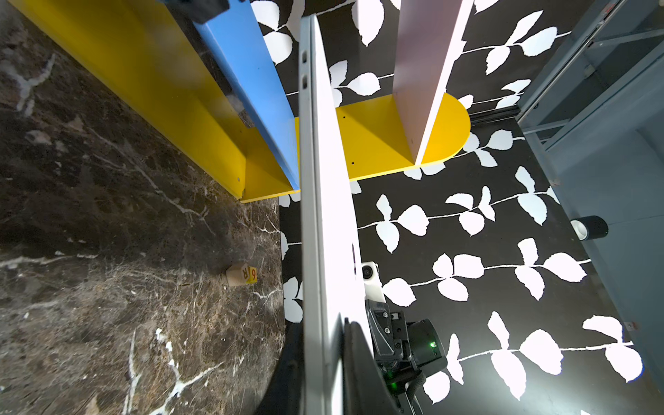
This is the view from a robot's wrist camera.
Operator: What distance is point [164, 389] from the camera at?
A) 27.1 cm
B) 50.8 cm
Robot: A) 27.1 cm
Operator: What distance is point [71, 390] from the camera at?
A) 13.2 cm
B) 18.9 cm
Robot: B) 18.9 cm
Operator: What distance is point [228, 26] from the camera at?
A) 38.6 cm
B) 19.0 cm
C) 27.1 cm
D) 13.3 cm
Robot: C) 27.1 cm
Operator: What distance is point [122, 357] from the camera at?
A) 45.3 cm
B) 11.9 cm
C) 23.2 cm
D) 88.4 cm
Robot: C) 23.2 cm
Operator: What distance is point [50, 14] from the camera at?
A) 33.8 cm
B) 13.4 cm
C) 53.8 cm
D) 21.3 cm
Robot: D) 21.3 cm
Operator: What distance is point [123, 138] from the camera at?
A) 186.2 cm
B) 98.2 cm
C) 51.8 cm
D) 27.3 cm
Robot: D) 27.3 cm
